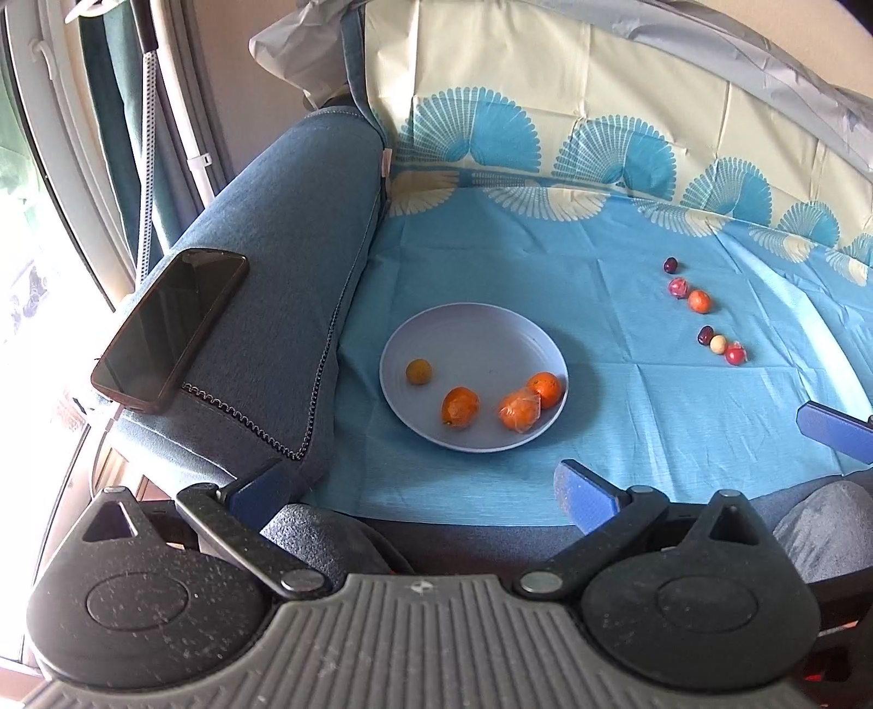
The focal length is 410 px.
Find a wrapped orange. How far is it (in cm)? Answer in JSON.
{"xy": [519, 409], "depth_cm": 37.9}
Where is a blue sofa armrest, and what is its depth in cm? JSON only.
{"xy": [284, 262], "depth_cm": 37.1}
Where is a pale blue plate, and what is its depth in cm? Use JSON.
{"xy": [480, 338], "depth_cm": 47.4}
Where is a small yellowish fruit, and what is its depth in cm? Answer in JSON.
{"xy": [418, 372], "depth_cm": 42.9}
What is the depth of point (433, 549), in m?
0.330
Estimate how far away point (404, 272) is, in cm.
57.3
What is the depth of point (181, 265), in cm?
30.9
